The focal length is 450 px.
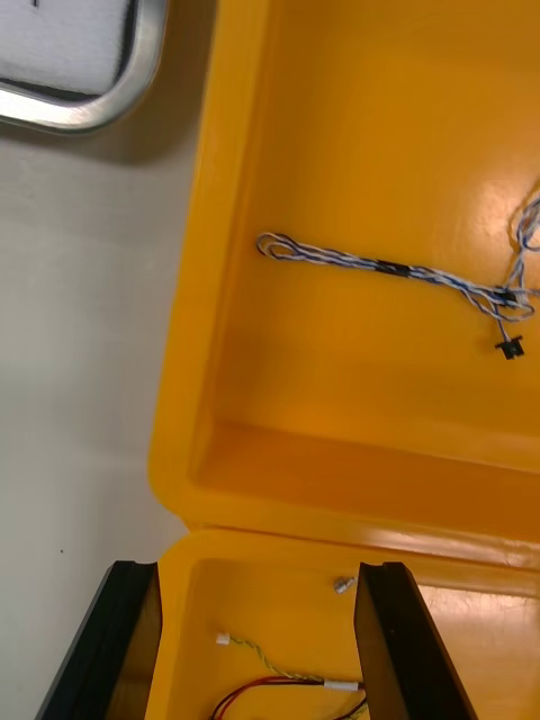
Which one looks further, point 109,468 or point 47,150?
point 109,468

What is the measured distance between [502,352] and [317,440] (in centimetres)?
11.1

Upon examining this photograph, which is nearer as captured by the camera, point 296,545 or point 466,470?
point 296,545

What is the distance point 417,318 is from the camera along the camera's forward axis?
23.3 cm

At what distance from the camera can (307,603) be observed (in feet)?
0.910

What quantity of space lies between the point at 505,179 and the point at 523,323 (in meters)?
0.074

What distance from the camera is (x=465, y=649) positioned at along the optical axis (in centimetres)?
29.1

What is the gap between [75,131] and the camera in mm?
202

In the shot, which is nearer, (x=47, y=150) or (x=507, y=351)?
(x=47, y=150)

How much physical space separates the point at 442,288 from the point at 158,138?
159 mm

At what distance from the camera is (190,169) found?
212mm

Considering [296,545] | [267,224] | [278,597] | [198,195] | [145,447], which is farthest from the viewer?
[278,597]

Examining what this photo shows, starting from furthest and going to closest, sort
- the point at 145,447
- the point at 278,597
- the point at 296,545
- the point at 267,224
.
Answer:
1. the point at 278,597
2. the point at 145,447
3. the point at 267,224
4. the point at 296,545

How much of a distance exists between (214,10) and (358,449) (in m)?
0.224

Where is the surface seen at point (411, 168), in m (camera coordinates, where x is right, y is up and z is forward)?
(0.073, 0.093, 0.215)

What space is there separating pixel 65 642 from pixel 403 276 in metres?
0.305

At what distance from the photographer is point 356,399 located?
0.799 feet

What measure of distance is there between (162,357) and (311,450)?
0.303 feet

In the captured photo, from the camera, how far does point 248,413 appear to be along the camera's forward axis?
244mm

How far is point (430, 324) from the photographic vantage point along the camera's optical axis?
0.768ft

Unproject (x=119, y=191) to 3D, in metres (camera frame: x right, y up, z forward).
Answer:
(-0.068, 0.081, 0.213)

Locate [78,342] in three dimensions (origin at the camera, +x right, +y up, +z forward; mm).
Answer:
(-94, 9, 228)

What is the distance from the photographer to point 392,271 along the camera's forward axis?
0.730 ft
